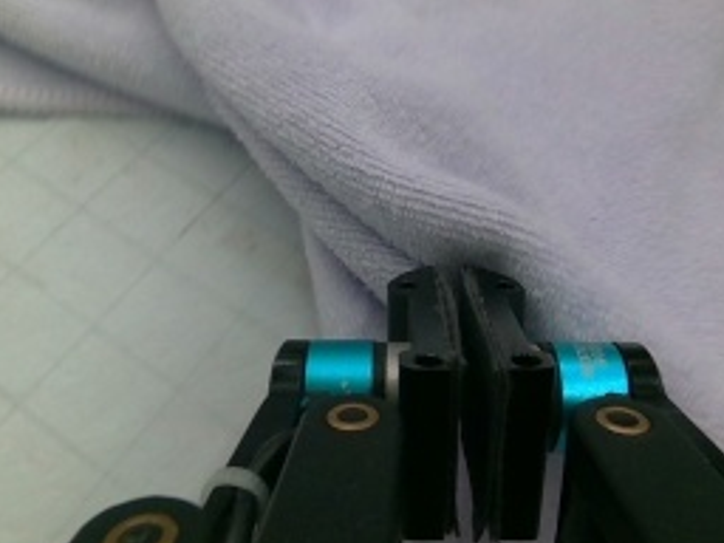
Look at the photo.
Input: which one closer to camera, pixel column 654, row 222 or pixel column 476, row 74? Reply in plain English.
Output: Pixel column 654, row 222.
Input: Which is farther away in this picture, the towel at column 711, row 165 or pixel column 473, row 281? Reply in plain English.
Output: Probably the towel at column 711, row 165.
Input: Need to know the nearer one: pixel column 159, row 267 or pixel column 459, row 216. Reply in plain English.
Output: Pixel column 459, row 216.
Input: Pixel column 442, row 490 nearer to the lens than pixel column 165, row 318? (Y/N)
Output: Y.
